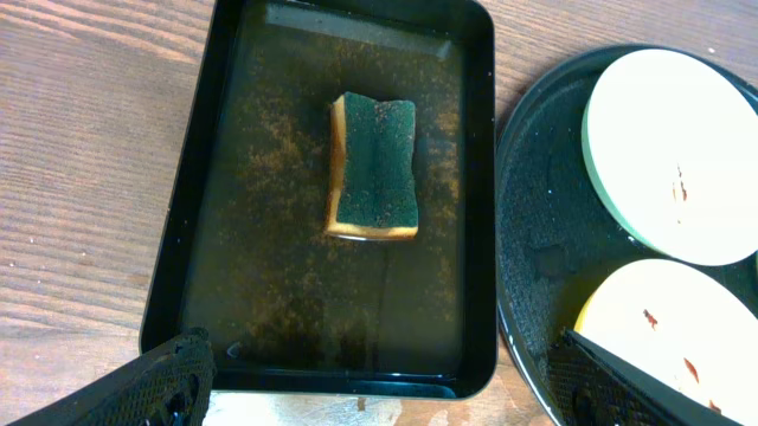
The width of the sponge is 51 mm.
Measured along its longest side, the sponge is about 89 mm.
